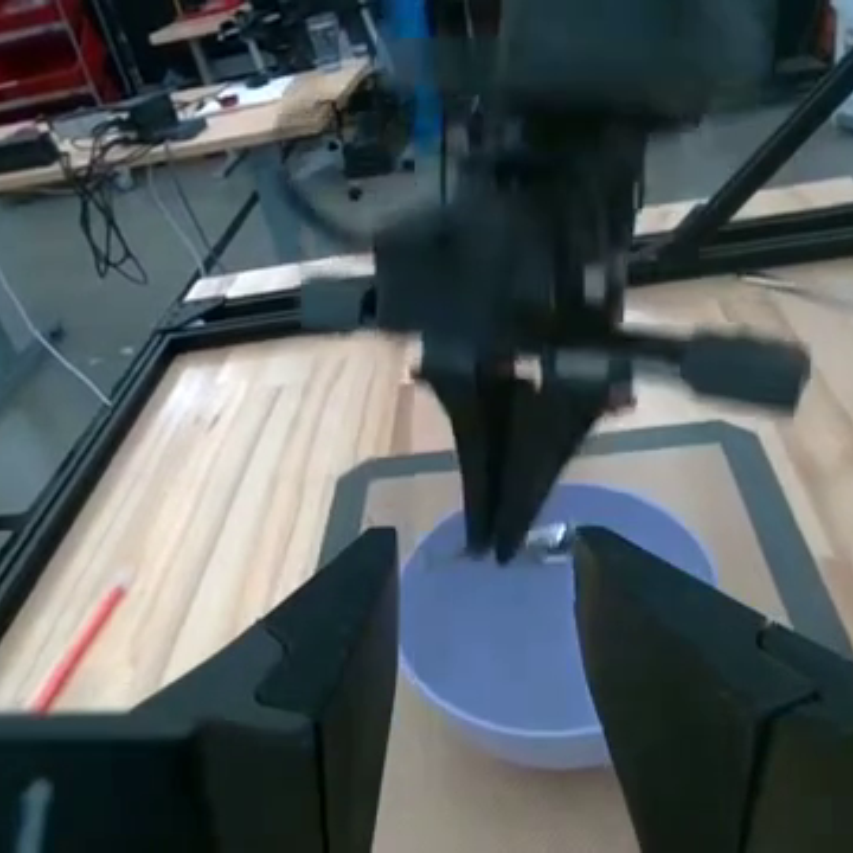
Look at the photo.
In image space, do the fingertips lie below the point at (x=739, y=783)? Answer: no
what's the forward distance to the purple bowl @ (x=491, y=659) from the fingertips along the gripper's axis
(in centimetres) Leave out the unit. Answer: 23.1
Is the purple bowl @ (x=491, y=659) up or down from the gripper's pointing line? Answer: down
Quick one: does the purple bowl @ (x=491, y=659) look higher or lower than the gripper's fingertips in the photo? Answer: lower
